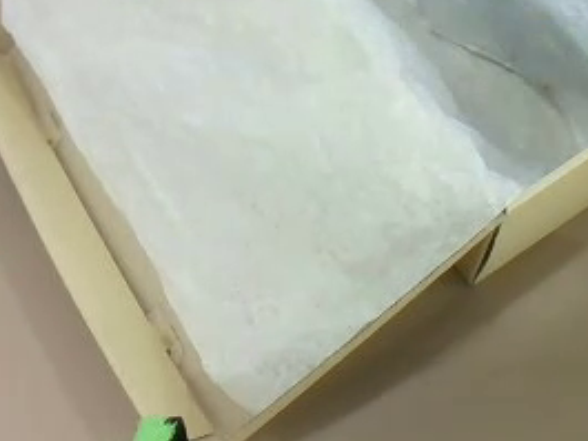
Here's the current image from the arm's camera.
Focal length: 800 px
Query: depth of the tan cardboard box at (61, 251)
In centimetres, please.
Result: Maybe 46.2 centimetres.
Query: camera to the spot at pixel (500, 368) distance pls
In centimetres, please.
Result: Estimated at 45.4 centimetres.
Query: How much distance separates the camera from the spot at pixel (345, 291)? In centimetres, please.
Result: I'd say 40.1 centimetres.
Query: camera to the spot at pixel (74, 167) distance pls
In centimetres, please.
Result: Looks like 52.3 centimetres.
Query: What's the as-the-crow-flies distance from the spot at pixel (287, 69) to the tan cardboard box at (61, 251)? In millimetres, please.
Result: ~170 millimetres
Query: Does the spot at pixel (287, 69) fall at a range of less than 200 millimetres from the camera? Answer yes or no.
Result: no
